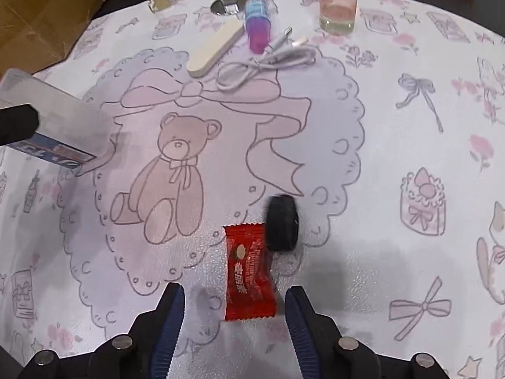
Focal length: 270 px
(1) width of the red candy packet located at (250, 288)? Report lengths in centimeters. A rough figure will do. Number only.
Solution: 2
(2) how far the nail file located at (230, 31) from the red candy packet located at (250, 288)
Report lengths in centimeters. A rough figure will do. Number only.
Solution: 18
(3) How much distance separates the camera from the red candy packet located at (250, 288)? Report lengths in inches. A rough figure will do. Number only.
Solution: 5
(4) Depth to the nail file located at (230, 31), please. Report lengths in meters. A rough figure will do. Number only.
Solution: 0.17
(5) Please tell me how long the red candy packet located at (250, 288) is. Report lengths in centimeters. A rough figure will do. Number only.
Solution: 4
